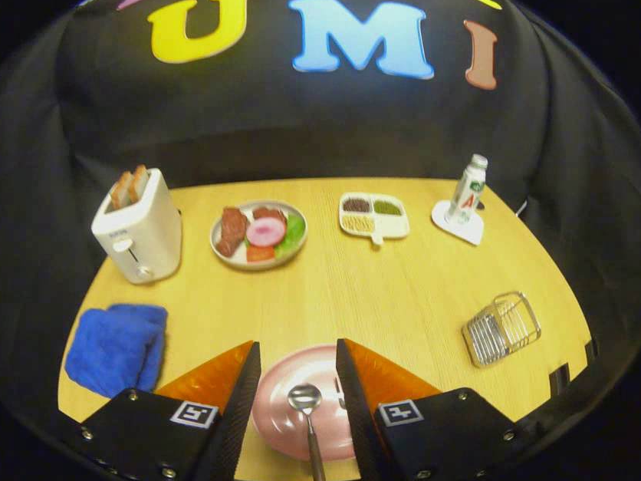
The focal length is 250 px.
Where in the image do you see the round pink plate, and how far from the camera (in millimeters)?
[277,412], 250 millimeters

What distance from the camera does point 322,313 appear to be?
398 mm

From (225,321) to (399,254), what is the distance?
1.233 ft

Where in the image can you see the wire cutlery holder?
(501, 328)

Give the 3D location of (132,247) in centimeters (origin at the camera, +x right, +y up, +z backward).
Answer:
(-33.3, -1.2, -35.7)

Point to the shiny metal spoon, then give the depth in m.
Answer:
(307, 412), 0.249 m

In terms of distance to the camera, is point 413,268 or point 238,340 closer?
point 238,340

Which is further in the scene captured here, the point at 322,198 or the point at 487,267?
the point at 322,198

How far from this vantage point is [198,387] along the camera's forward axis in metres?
0.080

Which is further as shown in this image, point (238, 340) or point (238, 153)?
point (238, 153)

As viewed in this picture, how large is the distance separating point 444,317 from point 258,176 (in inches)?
25.91

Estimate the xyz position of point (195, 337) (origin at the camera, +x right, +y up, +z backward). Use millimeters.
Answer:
(-198, -180, -341)

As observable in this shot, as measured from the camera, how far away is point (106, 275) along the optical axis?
425 millimetres

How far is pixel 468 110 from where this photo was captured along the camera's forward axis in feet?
1.886

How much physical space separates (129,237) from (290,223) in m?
0.335

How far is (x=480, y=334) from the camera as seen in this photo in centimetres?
32.2

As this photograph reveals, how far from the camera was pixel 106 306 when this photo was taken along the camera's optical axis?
0.363 m

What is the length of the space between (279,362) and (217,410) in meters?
0.264

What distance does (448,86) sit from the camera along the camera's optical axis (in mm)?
514

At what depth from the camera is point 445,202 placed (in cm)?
67.6
